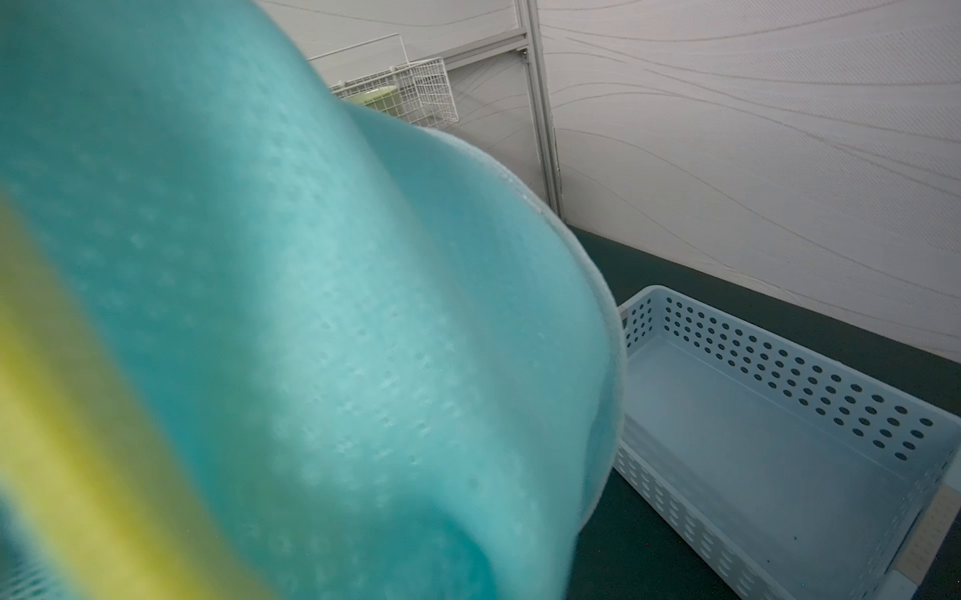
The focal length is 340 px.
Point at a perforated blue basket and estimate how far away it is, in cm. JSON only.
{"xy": [780, 405], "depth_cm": 40.2}
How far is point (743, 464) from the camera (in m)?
0.361
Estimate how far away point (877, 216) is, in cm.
40.9
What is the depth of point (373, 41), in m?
0.578
